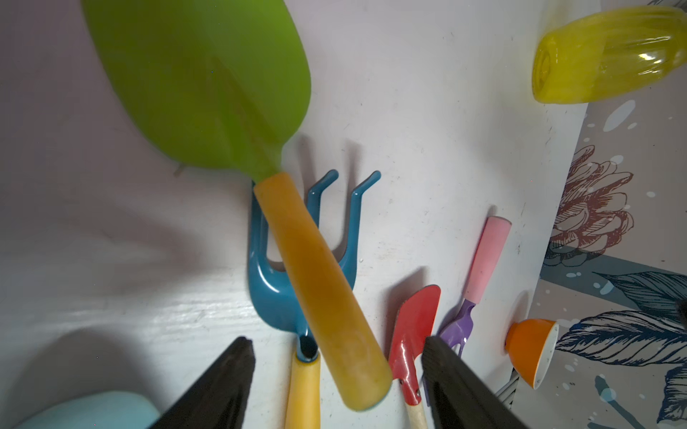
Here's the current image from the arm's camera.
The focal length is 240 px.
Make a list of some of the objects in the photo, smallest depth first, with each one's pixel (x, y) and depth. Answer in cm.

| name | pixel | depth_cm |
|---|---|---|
| green shovel with yellow handle | [211, 84] | 10.3 |
| light blue plastic object | [273, 298] | 13.7 |
| red garden trowel | [414, 322] | 22.5 |
| purple fork with pink handle | [494, 235] | 28.8 |
| orange cup | [530, 344] | 41.4 |

